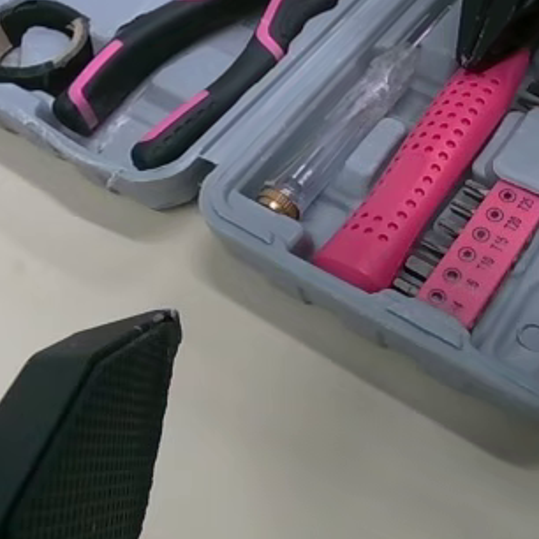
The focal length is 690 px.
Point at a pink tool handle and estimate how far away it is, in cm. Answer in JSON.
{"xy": [365, 254], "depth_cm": 17.7}
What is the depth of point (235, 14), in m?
0.246
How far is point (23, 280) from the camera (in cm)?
20.6
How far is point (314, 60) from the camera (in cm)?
22.2
